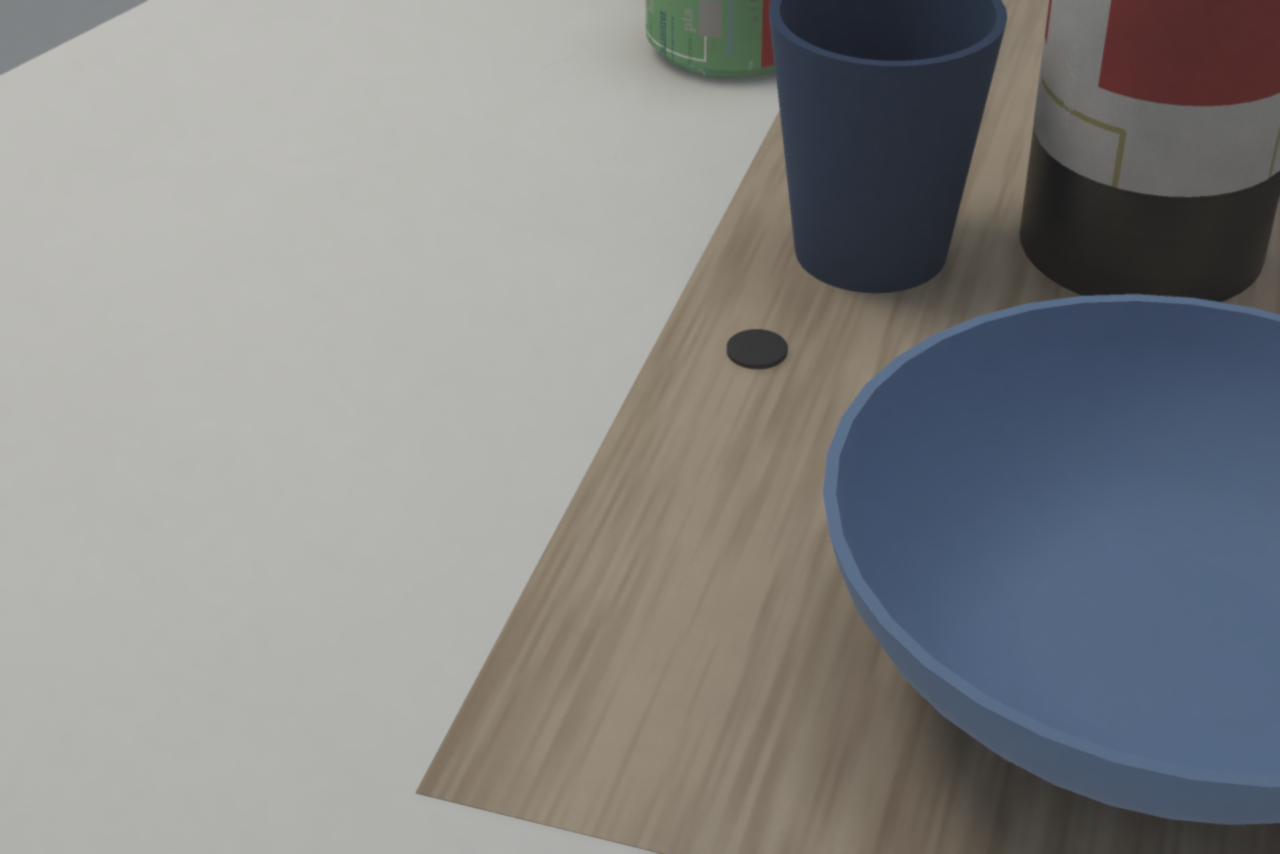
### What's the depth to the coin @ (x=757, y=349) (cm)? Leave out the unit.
54.1

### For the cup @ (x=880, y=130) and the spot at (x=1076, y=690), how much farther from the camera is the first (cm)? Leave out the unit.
9.3

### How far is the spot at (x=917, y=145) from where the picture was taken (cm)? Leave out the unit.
52.8

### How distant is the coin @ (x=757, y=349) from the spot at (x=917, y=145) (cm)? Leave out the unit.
7.4

